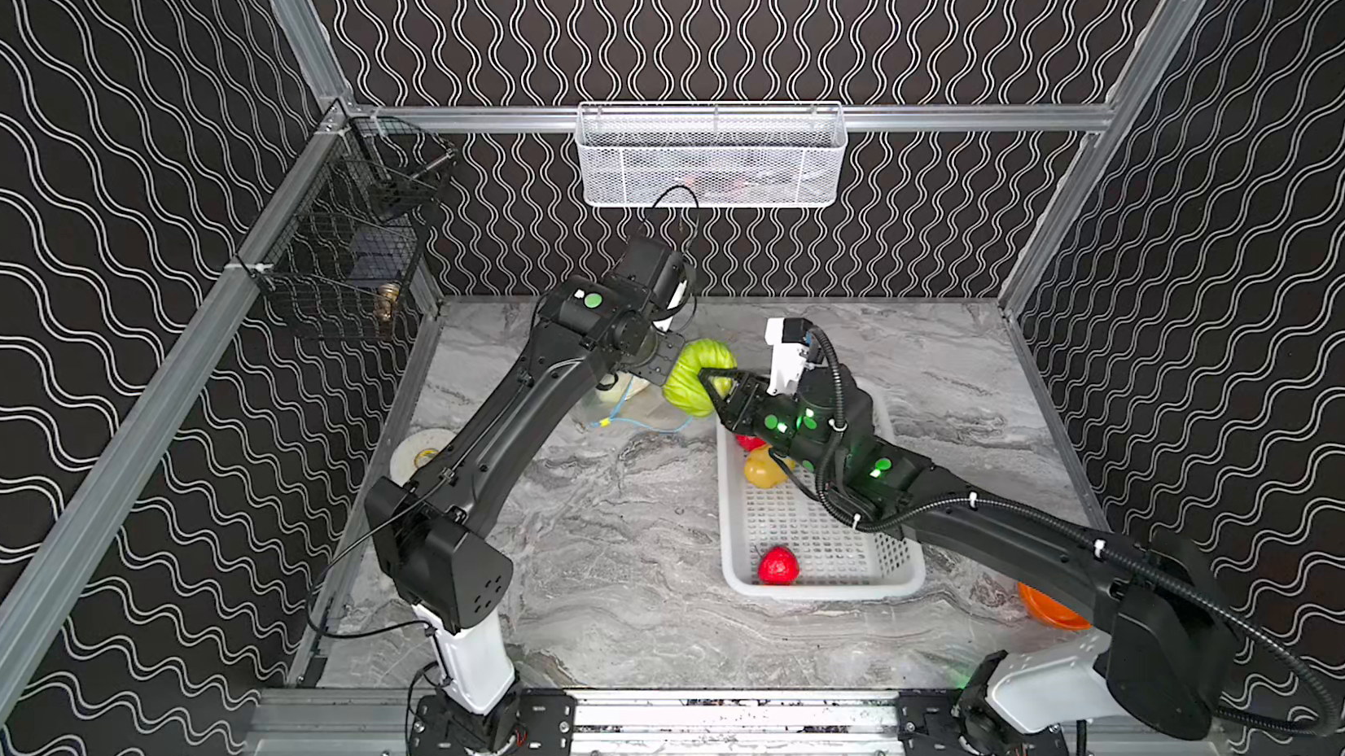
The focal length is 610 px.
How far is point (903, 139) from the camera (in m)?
1.012
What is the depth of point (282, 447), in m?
0.819
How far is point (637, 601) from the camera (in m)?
0.858
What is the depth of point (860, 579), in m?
0.875
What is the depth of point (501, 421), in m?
0.484
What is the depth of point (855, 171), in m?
1.056
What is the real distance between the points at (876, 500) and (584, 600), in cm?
48.3
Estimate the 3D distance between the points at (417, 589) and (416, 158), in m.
0.792
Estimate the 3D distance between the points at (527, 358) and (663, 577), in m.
0.493
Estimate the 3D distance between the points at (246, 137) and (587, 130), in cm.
44.2
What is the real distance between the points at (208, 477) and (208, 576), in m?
0.114
